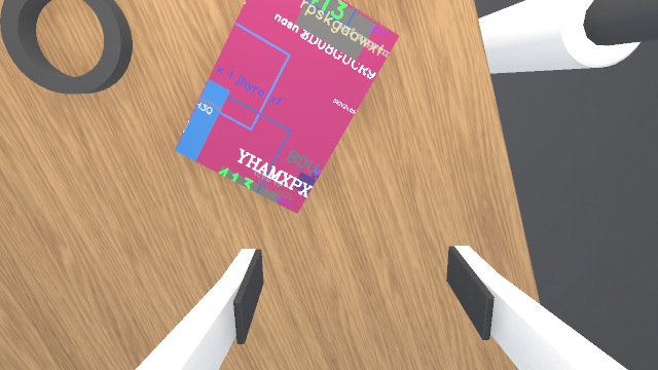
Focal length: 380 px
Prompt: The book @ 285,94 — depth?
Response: 37.0 centimeters or so.

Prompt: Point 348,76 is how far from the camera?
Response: Somewhere near 36.8 centimeters.

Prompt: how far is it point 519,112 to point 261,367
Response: Around 103.1 centimeters, point to point.

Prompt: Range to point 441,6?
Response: About 38.2 centimeters.

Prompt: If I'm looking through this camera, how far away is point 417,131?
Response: About 41.3 centimeters from the camera.

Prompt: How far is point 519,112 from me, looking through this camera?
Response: Estimated at 114.0 centimeters.

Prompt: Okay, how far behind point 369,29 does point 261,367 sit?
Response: 12.3 centimeters.

